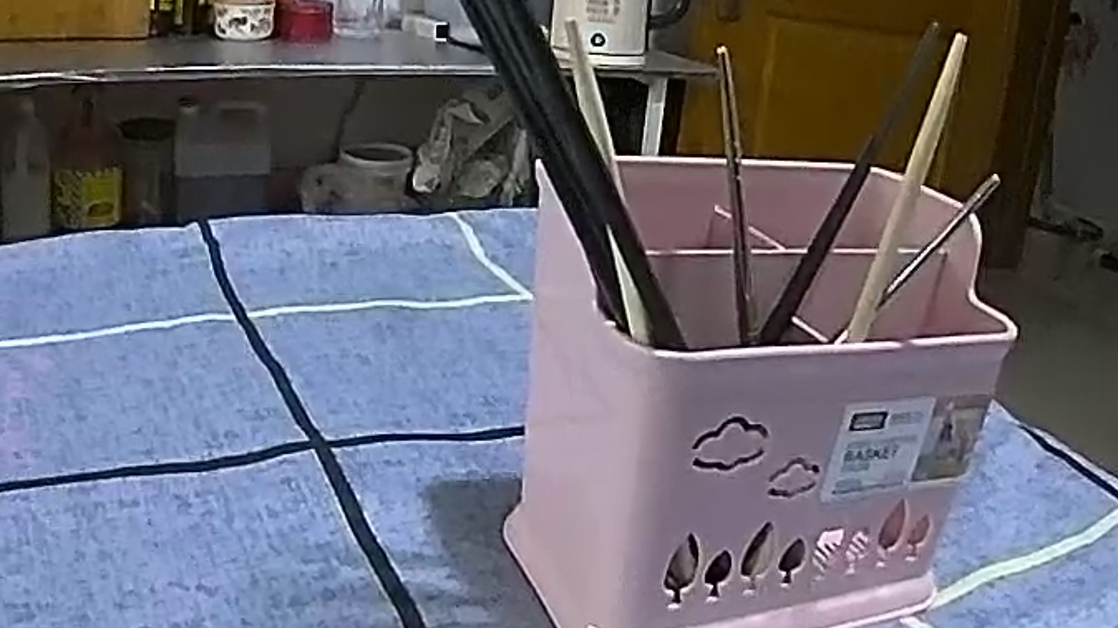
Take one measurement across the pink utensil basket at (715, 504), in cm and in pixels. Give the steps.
True span ~ 15.4 cm
Edges: (527, 398), (974, 447)
Apparent span = sqrt((974 - 527)**2 + (447 - 398)**2) = 450 px
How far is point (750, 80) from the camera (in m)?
1.653
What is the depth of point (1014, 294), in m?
3.060
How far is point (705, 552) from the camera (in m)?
0.306
